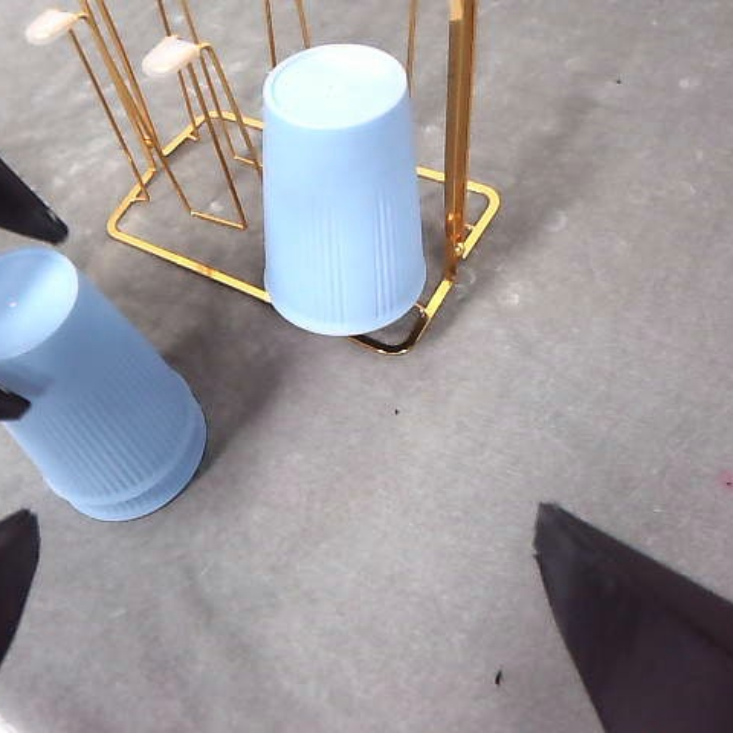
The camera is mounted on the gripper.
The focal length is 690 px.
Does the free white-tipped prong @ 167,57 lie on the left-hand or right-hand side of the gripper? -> left
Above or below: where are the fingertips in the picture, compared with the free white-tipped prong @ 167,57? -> below
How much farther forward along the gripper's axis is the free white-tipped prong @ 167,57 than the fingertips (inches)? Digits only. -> 8.9
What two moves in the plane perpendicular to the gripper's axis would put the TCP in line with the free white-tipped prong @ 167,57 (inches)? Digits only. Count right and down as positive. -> -2.1, -3.5
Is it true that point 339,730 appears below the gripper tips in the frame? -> yes
